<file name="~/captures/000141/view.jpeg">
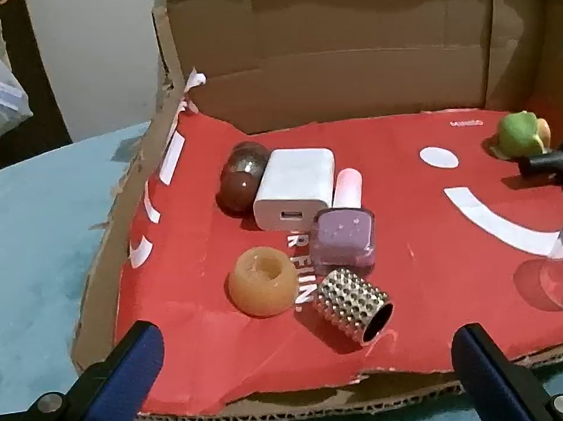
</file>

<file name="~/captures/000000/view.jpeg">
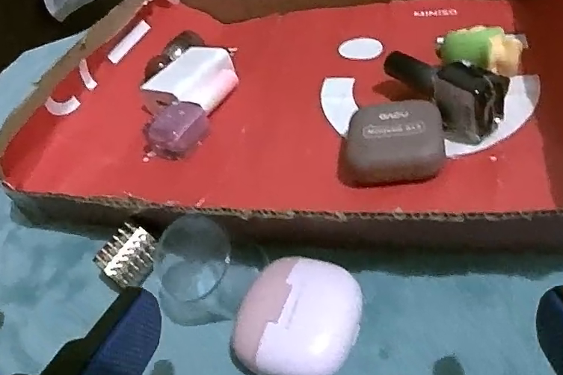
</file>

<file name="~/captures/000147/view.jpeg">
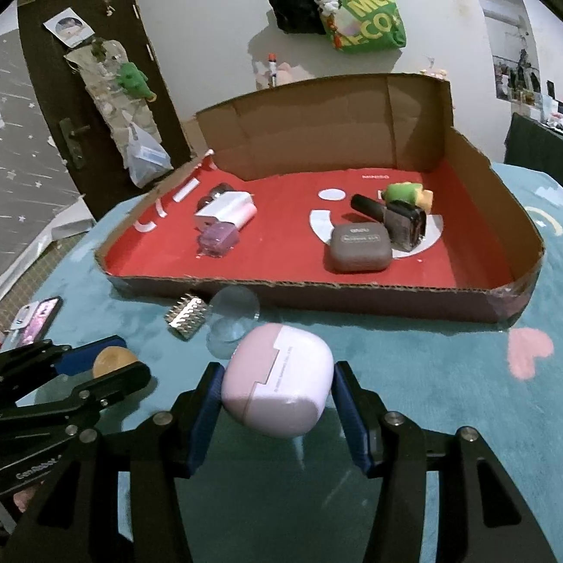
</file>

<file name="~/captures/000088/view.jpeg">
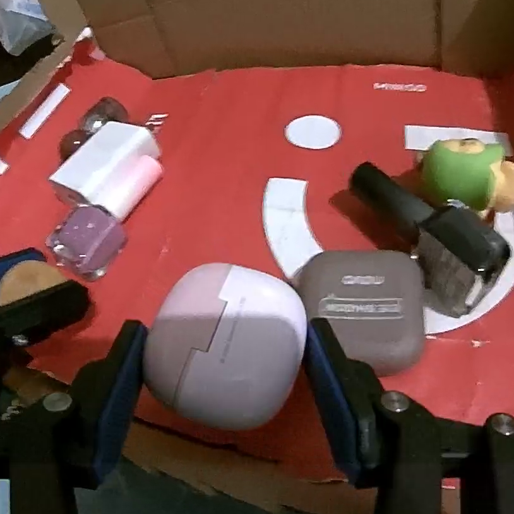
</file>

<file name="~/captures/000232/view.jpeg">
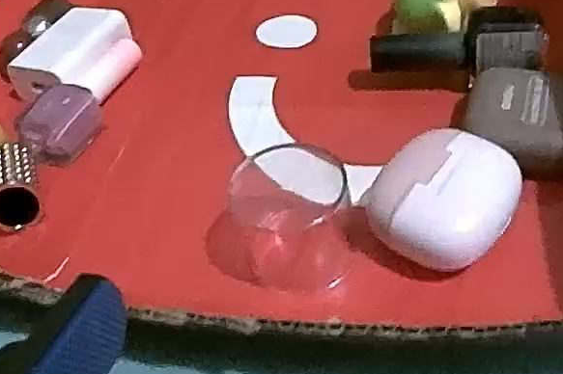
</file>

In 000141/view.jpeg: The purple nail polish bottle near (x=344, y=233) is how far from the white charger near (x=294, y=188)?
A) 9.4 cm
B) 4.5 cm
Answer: B
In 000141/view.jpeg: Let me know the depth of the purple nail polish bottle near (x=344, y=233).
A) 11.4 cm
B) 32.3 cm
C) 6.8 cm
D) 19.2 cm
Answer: D
